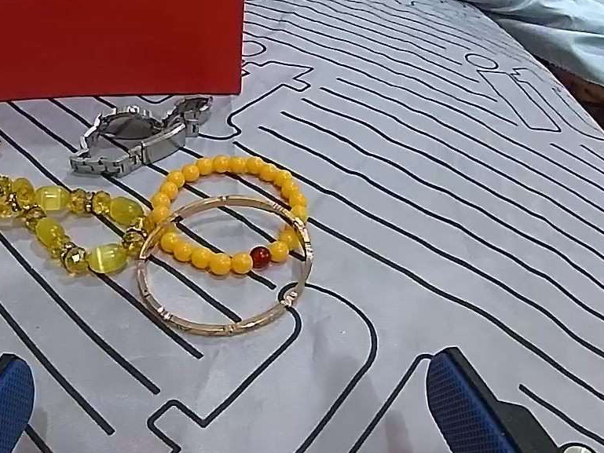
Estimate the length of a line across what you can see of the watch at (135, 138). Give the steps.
Actual size ≈ 6.6 cm
Edge pixels: (70, 155), (204, 122)
Apparent size = sqrt((204 - 70)^2 + (155 - 122)^2) = 138 px
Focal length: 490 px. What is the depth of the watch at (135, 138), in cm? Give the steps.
Distance = focal length * actual size / apparent size = 490 * 6.6 / 138 = 23.4 cm
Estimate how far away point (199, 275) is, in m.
0.172
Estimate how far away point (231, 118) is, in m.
0.247
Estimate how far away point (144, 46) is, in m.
0.240
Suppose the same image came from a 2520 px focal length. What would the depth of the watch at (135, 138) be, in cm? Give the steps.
Distance = focal length * actual size / apparent size = 2520 * 6.6 / 138 = 120.5 cm
